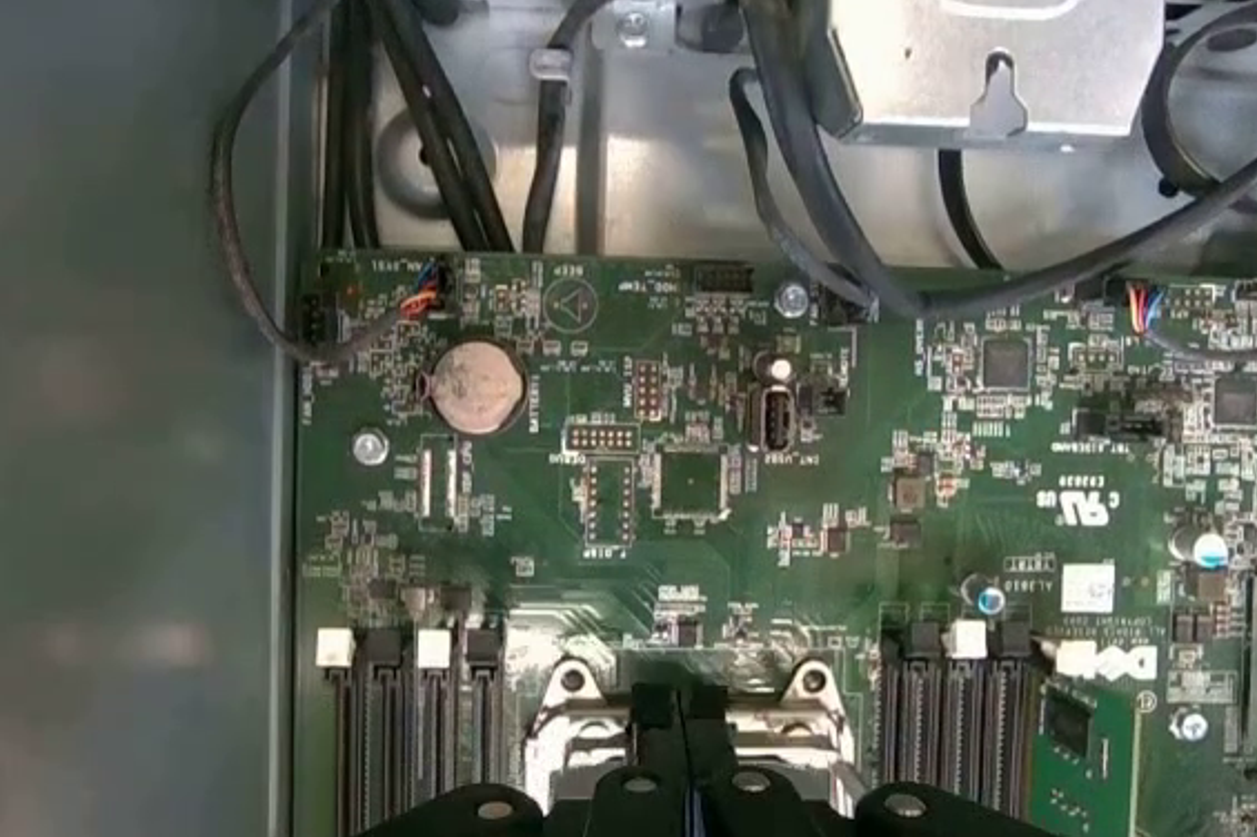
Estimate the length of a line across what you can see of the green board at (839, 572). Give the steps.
True size ≈ 22.5 cm
Edges: (299, 547), (1246, 592)
Size in pixels = √((1246 − 299)² + (592 − 547)²) = 948 px
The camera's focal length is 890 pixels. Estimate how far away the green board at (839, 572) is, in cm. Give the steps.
Distance from the camera = focal length × true size / size in pixels = 890 × 22.5 / 948 = 21.1 cm
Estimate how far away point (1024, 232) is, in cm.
22.0
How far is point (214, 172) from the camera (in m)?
0.153
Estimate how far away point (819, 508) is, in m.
0.205
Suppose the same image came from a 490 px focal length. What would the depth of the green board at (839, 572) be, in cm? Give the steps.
Distance from the camera = focal length × true size / size in pixels = 490 × 22.5 / 948 = 11.6 cm
